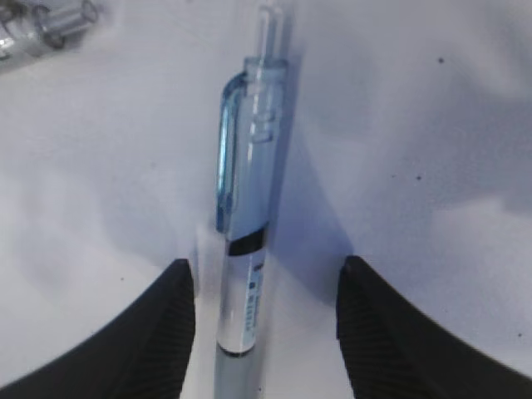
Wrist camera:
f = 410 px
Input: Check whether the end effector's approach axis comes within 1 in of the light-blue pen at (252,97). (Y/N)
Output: N.
